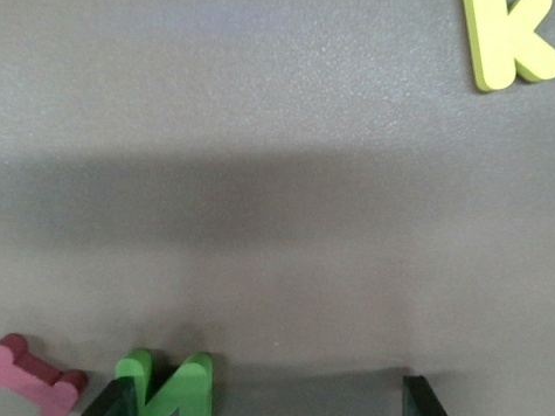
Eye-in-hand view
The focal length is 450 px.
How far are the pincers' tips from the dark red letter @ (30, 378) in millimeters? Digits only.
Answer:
79
